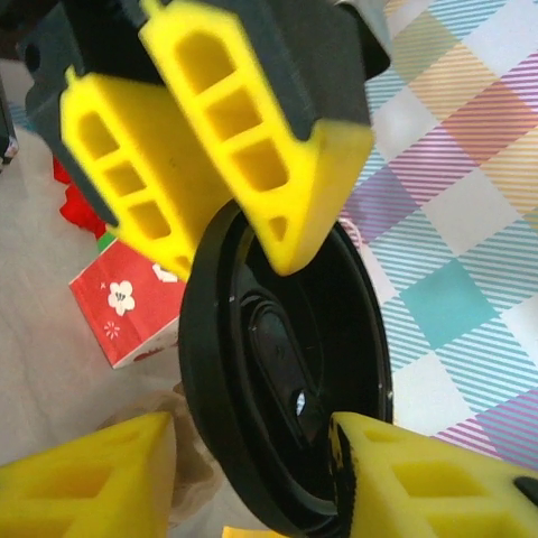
the black round plastic lid at (275, 370) offset from fingertips along pointing direction: 2.3 cm
